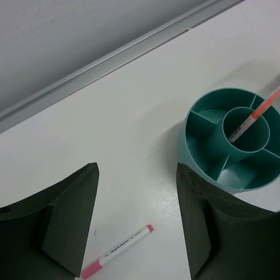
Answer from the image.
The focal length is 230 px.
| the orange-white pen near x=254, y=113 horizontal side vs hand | right |
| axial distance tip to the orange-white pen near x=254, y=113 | 13.0 cm |
